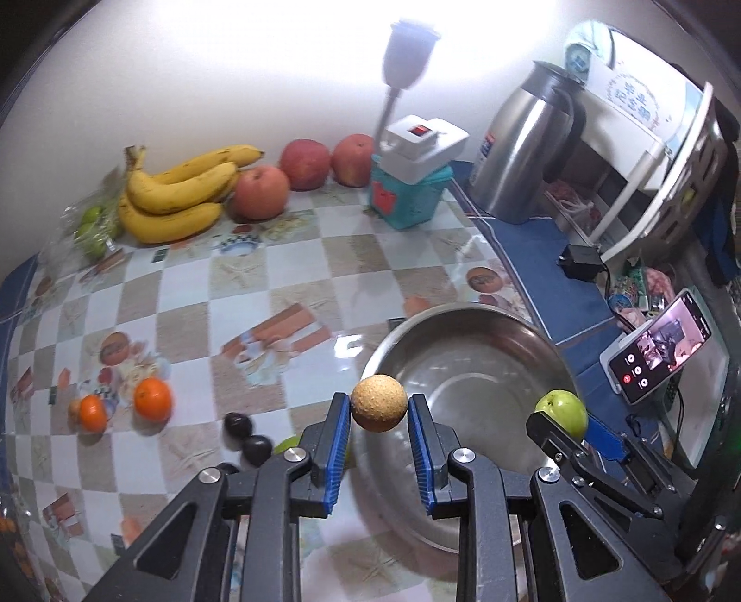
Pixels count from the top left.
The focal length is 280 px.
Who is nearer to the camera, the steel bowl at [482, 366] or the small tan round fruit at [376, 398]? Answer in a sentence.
In the comparison between the steel bowl at [482, 366] and the small tan round fruit at [376, 398], the closer to the camera is the small tan round fruit.
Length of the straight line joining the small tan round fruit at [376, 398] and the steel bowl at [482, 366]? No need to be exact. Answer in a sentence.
A string stretched from the small tan round fruit at [376, 398] to the steel bowl at [482, 366] would measure 19 cm.
